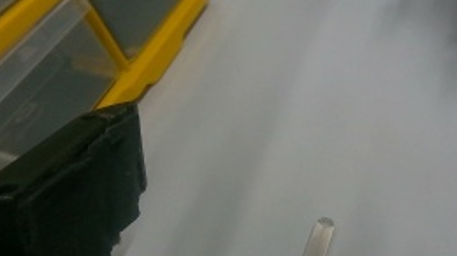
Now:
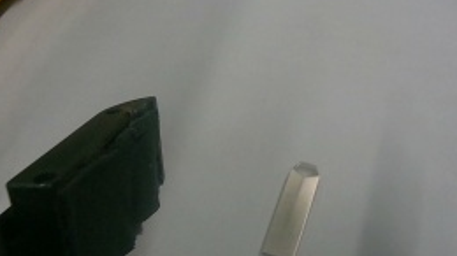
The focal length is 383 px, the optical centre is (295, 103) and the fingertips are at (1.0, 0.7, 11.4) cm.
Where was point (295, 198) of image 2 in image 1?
[319, 240]
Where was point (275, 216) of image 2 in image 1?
[305, 251]
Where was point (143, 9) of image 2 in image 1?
[216, 110]
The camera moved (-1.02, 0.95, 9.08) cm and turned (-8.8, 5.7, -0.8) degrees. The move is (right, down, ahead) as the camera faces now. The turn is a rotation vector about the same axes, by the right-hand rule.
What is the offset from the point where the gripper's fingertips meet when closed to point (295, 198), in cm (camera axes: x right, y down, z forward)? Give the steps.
In image 1: (319, 240)
Lens distortion: small
With the camera's turn undone = (319, 240) rotated by (8.8, -5.7, 0.8) degrees = (279, 177)
Disparity in y = 177 - 198 = -21 px
Pixels from centre = 177 - 103 = 74 px
Depth = (focal length · move down - pixels from centre · move ahead) / disparity = (383 · 0.95 - 74 · 9.08) / (-21) = (363.85 - 671.92) / (-21) = -308.07 / (-21) = 14.7 cm
Right of the camera = (x - centre x) · depth / focal length = (295 - 295) · 14.7 / 383 = 0.0 cm
Down from the camera = (y - centre y) · depth / focal length = (198 - 103) · 14.7 / 383 = 3.6 cm
From the fingertips = (right, down, depth) - fingertips = (0.0, 3.6, 14.7) - (1.0, 0.7, 11.4) = (-1.0, 2.9, 3.3) cm
Would the fingertips close on that exact spot? no
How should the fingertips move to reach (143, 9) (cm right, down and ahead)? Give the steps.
In image 1: (216, 110)
Lens distortion: small
With the camera's turn undone = (216, 110) rotated by (8.8, -5.7, 0.8) degrees = (175, 49)
Disparity in y = 49 - 9 = 40 px
Pixels from centre = 49 - 103 = -54 px
Depth = (focal length · move down - pixels from centre · move ahead) / disparity = (383 · 0.95 - (-54) · 9.08) / 40 = (363.85 - (-490.32)) / 40 = 854.17 / 40 = 21.4 cm
Right of the camera = (x - centre x) · depth / focal length = (143 - 295) · 21.4 / 383 = -8.5 cm
Down from the camera = (y - centre y) · depth / focal length = (9 - 103) · 21.4 / 383 = -5.3 cm
From the fingertips = (right, down, depth) - fingertips = (-8.5, -5.3, 21.4) - (1.0, 0.7, 11.4) = (-9.5, -6.0, 10.0) cm
Would the fingertips close on that exact spot? no
